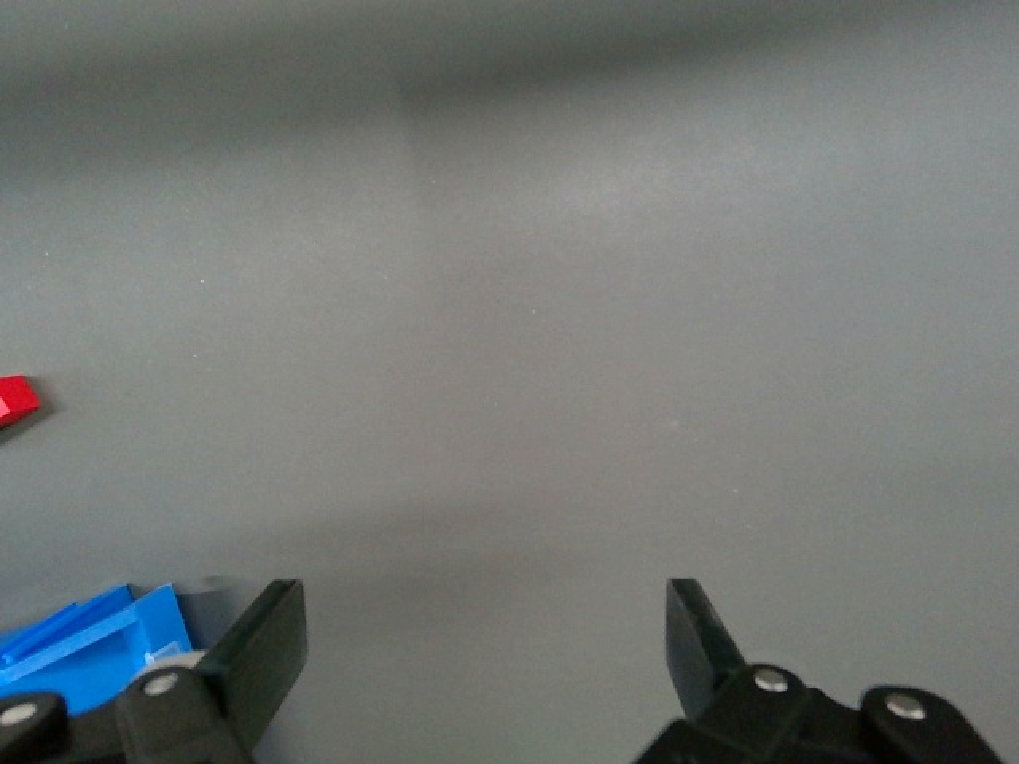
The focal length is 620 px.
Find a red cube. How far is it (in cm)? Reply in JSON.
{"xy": [16, 401], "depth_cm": 56.7}
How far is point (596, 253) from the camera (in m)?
0.549
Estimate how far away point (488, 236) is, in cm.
55.1
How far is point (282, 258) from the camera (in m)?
0.561
